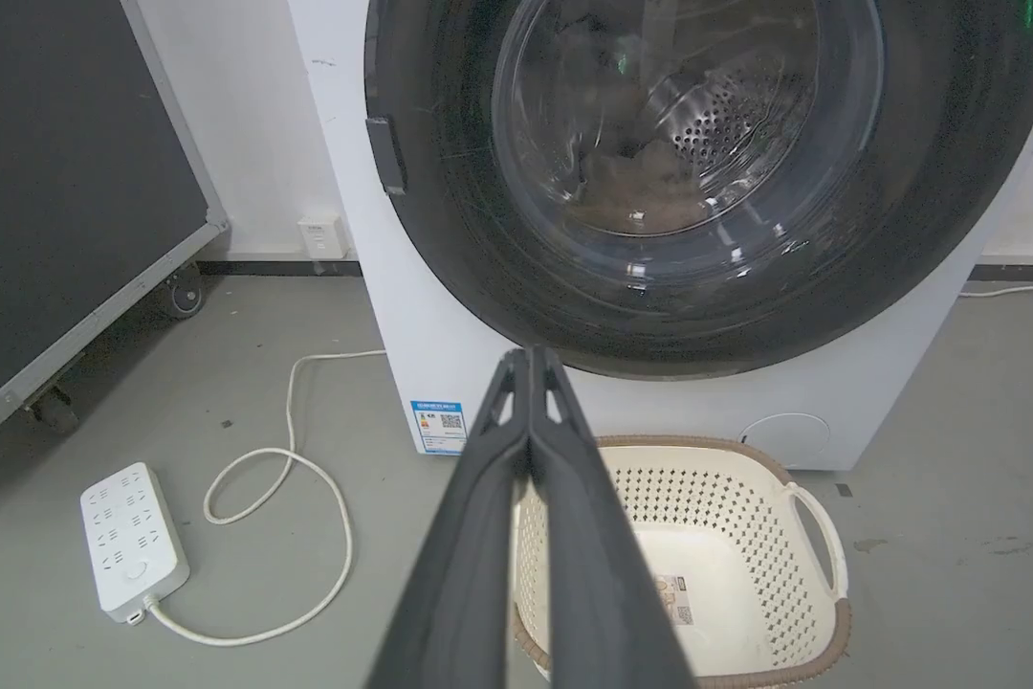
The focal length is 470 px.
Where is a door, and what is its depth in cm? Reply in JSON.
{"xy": [463, 238], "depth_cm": 43.1}
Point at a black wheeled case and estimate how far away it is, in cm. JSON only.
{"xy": [42, 192], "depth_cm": 69.2}
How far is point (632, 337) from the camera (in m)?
0.465
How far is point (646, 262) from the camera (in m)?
0.476
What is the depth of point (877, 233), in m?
0.374
